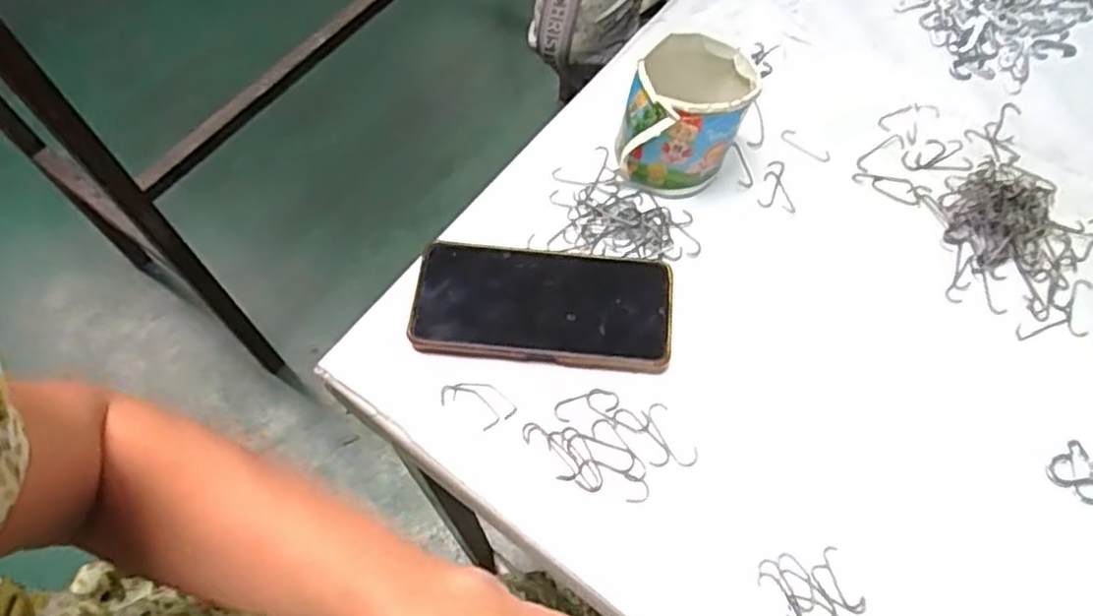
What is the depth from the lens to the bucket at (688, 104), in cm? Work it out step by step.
Opposite edges: (717, 38), (643, 188)
Actual size across the line of sight ≈ 11.9 cm
Apparent size = √((717 − 643)² + (188 − 38)²) = 167 px
Focal length ≈ 720 px
Depth = focal length × actual size / apparent size = 720 × 11.9 / 167 = 51.3 cm
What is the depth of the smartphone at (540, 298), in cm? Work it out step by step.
Opposite edges: (413, 295), (672, 319)
Actual size across the line of sight ≈ 17.3 cm
Apparent size = √((672 − 413)² + (319 − 295)²) = 260 px
Depth = focal length × actual size / apparent size = 720 × 17.3 / 260 = 47.9 cm
